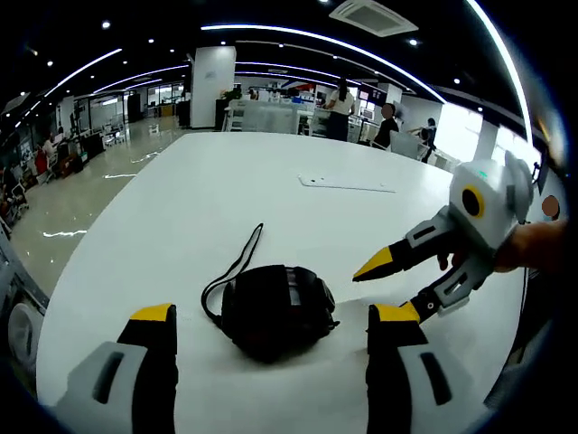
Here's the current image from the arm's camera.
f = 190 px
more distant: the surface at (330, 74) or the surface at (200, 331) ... the surface at (330, 74)
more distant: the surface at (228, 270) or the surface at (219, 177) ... the surface at (219, 177)
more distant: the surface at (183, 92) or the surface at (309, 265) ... the surface at (183, 92)
